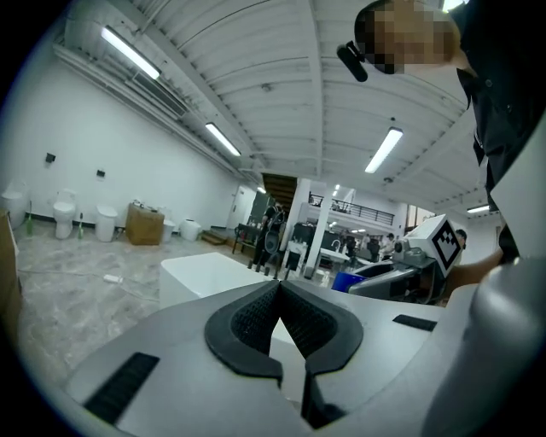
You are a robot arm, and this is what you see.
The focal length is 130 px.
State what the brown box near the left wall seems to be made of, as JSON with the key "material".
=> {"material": "cardboard"}
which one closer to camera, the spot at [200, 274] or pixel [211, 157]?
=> the spot at [200, 274]
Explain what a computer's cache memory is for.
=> Cache memory keeps frequently used data close to the processor so it can be accessed faster.
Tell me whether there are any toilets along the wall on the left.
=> Yes, there are white toilets along the left wall.
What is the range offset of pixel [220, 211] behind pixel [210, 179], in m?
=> 0.80 m
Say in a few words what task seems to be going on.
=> Operating or testing a gripper
